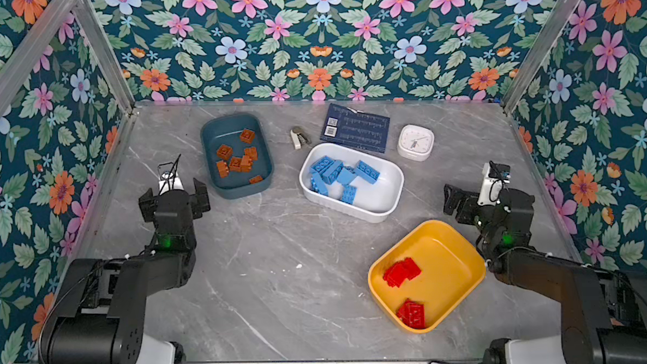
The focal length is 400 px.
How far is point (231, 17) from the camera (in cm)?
103.7
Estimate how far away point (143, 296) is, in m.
0.497
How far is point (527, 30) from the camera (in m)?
1.059
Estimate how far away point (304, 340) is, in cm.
81.2
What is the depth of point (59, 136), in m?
0.944
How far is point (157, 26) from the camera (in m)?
1.051
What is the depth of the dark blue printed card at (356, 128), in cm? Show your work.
True size: about 18.8 cm
Opposite edges: (324, 121), (388, 134)
Size in pixels = sqrt((388 - 324)^2 + (134 - 121)^2) = 65 px
Distance from the camera = focal length * true size / size in pixels = 400 * 18.8 / 65 = 115.7 cm
